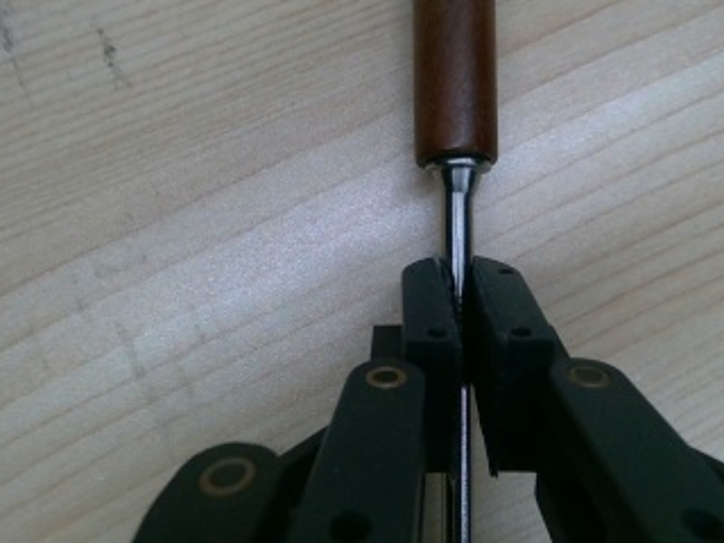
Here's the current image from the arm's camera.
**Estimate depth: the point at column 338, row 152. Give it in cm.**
11.6 cm.

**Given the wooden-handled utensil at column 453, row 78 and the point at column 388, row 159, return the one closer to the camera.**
The wooden-handled utensil at column 453, row 78.

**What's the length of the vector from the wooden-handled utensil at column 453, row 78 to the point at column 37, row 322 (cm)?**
10.7 cm.

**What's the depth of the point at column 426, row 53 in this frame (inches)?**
3.3 in.

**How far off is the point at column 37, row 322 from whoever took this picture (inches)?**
4.7 in.

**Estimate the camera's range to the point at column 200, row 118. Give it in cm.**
11.9 cm.

